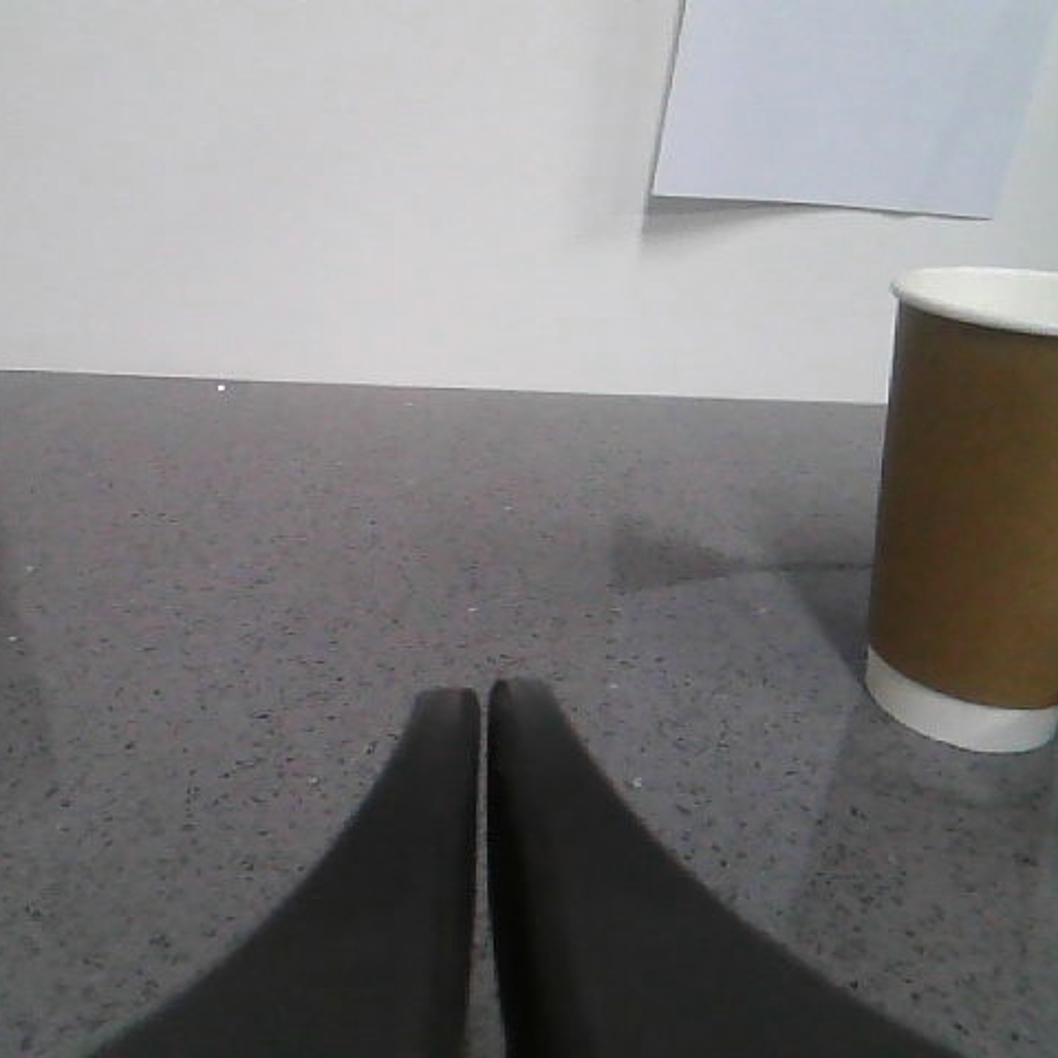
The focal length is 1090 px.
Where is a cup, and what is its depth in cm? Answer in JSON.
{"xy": [1045, 386], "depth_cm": 27.3}
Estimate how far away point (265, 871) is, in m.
0.253
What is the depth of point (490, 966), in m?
0.224
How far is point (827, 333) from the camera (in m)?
0.643
